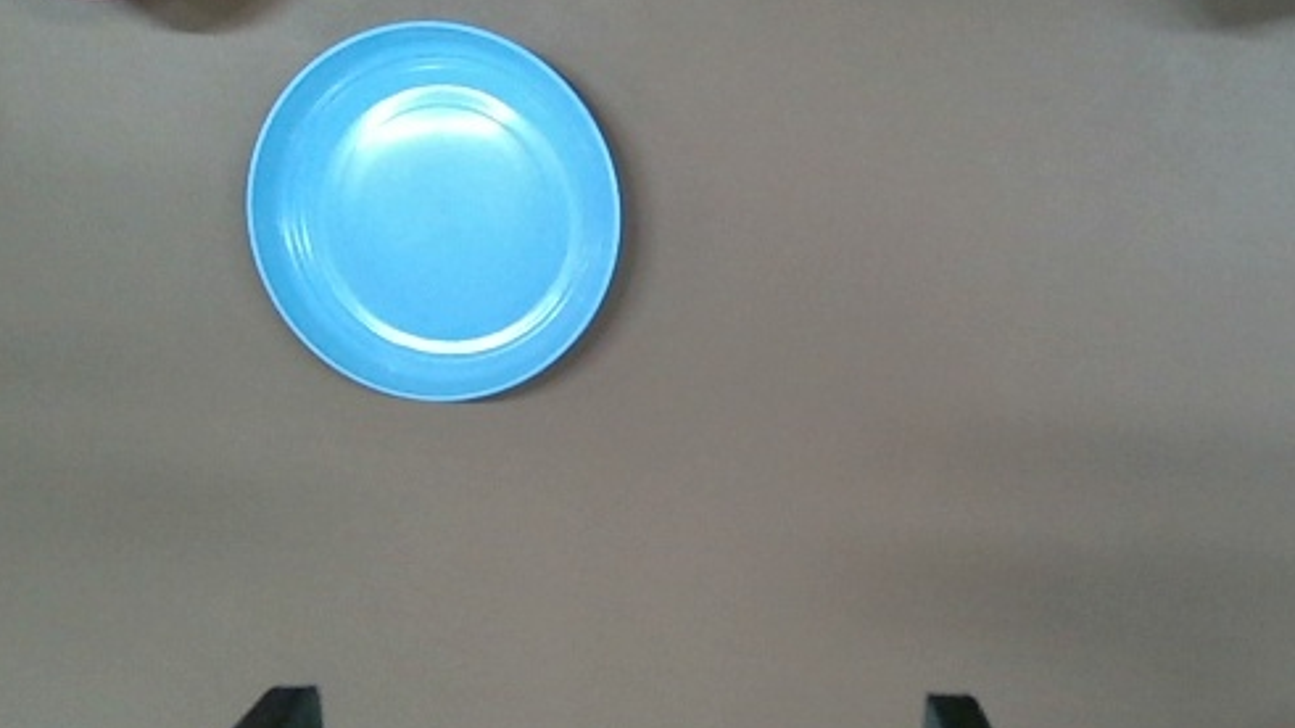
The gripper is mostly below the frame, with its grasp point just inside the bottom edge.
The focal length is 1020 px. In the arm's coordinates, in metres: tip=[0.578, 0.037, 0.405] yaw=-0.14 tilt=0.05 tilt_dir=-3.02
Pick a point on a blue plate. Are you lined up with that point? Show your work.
Blue plate: at (433, 178)
Spot straight below the gripper: (705, 362)
Error right in the picture ≈ -0.145 m
Error up in the picture ≈ 0.102 m
Picture right, in the arm's axes = (cos(yaw), sin(yaw)) = (cos(-0.14), sin(-0.14)) = (0.990, -0.140)
Picture up, in the arm's axes = (-sin(yaw), cos(yaw)) = (0.140, 0.990)
Move = error right × picture right + error up × picture up = -0.145 × (0.990, -0.140) + 0.102 × (0.140, 0.990) = (-0.129, 0.121) m
Goal = tip + move = (0.578, 0.037) + (-0.129, 0.121) = (0.449, 0.158) m
Distance to move = √((-0.129)² + 0.121²) = 0.177 m
Lined up (within 0.02 m)? 0.177 ≥ 0.02, so no
